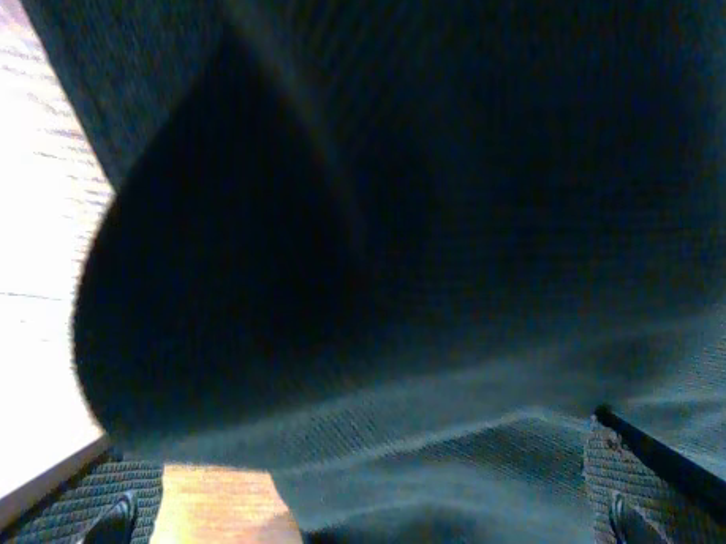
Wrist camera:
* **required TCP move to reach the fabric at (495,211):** Right 2.0 cm / up 4.4 cm / forward 0.6 cm.
